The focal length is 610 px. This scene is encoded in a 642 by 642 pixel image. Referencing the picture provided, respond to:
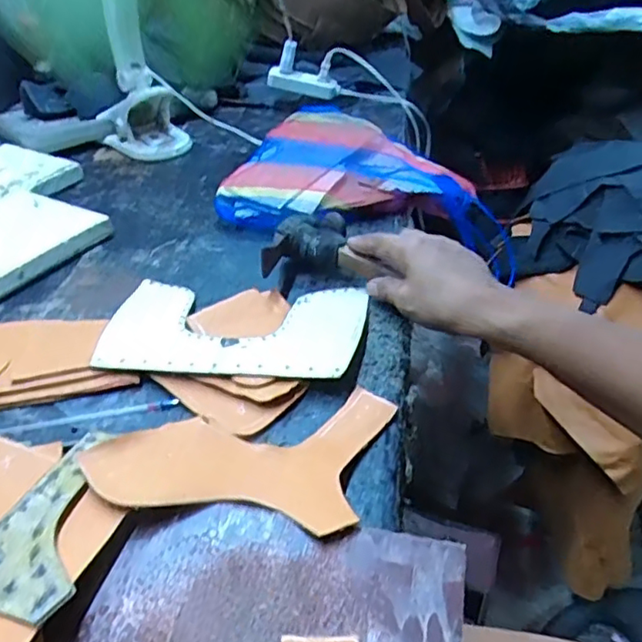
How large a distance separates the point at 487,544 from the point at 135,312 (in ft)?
2.219

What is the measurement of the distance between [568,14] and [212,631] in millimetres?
1270

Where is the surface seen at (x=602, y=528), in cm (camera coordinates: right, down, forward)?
(45.7, 33.7, 99.3)

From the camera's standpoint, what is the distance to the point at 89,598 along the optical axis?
0.967 feet

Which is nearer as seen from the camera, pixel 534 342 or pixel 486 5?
pixel 534 342

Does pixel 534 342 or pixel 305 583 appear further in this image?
pixel 534 342

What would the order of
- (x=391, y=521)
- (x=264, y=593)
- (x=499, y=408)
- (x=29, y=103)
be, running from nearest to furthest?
(x=264, y=593) < (x=391, y=521) < (x=29, y=103) < (x=499, y=408)

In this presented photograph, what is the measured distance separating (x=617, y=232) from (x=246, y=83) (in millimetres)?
587

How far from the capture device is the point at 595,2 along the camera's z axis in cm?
117.5

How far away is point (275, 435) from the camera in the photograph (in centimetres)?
40.1

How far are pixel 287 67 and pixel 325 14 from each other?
0.199 m

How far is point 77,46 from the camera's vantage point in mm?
902

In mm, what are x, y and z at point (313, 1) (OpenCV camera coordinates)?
(-12, -509, 977)

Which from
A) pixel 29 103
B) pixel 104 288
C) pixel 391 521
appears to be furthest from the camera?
pixel 29 103

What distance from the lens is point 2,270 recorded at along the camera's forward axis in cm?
54.4

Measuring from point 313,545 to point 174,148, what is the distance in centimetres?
61.4

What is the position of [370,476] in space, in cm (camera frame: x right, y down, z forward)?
(3.0, 9.5, 37.3)

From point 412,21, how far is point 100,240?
87.1 centimetres

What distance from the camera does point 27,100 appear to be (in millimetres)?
844

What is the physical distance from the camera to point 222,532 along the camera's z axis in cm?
32.0

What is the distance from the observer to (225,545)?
0.314m

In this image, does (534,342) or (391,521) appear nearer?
(391,521)

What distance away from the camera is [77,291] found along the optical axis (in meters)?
0.549
